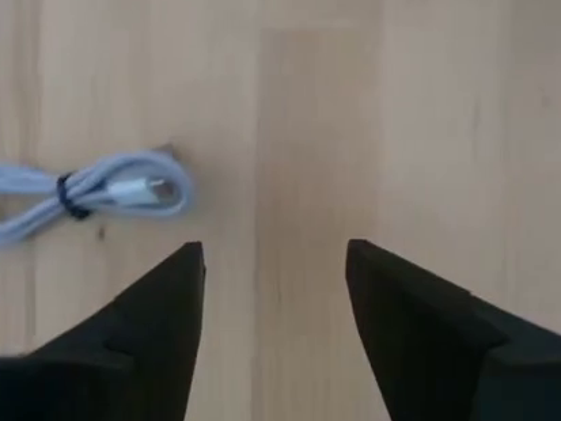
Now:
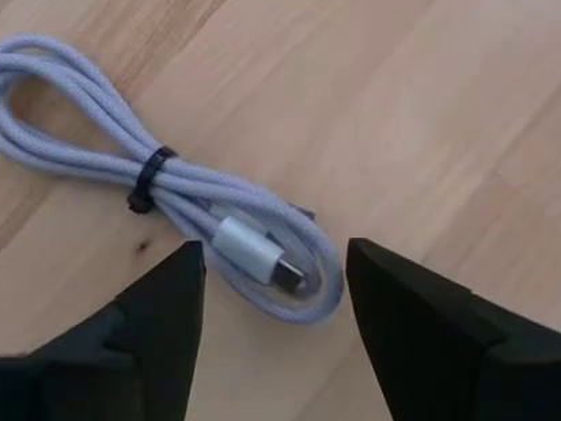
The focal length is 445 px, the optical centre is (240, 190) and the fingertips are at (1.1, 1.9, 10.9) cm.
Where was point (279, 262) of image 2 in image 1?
[149, 185]
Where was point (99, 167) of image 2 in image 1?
[40, 214]
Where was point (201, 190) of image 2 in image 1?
[93, 179]
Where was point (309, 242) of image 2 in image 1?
[157, 164]
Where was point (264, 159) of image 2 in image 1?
[126, 134]
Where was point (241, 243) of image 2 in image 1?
[126, 191]
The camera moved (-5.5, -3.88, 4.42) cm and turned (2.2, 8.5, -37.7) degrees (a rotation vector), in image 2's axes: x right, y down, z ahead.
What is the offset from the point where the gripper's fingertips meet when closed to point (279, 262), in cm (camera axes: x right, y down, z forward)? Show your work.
Same point in image 1: (149, 185)
Lens distortion: small
Without the rotation = (149, 185) rotated by (-2.2, -8.5, 37.7) degrees = (100, 123)
Parallax in x = 100 - 279 = -179 px
Pixels from centre = 100 - 240 = -140 px
Depth = (focal length * move right - pixels from centre * move ahead) / parallax = (445 * (-5.5) - (-140) * 4.42) / (-179) = (-2447.5 - (-618.8)) / (-179) = -1828.7 / (-179) = 10.2 cm
Right of the camera = (x - centre x) * depth / focal length = (279 - 240) * 10.2 / 445 = 0.9 cm
Down from the camera = (y - centre y) * depth / focal length = (262 - 190) * 10.2 / 445 = 1.7 cm
Offset = (right, down, depth) - fingertips = (0.9, 1.7, 10.2) - (1.1, 1.9, 10.9) = (-0.2, -0.2, -0.7) cm
Between the fingers? yes
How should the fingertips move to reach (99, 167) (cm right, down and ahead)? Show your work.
Same point in image 1: (40, 214)
Lens distortion: small
Without the rotation = (40, 214) rotated by (-2.2, -8.5, 37.7) degrees = (-16, 73)
Parallax in x = -16 - 99 = -115 px
Pixels from centre = -16 - 240 = -256 px
Depth = (focal length * move right - pixels from centre * move ahead) / parallax = (445 * (-5.5) - (-256) * 4.42) / (-115) = (-2447.5 - (-1131.52)) / (-115) = -1315.98 / (-115) = 11.4 cm
Right of the camera = (x - centre x) * depth / focal length = (99 - 240) * 11.4 / 445 = -3.6 cm
Down from the camera = (y - centre y) * depth / focal length = (167 - 190) * 11.4 / 445 = -0.6 cm
Offset = (right, down, depth) - fingertips = (-3.6, -0.6, 11.4) - (1.1, 1.9, 10.9) = (-4.7, -2.5, 0.5) cm
Between the fingers? no
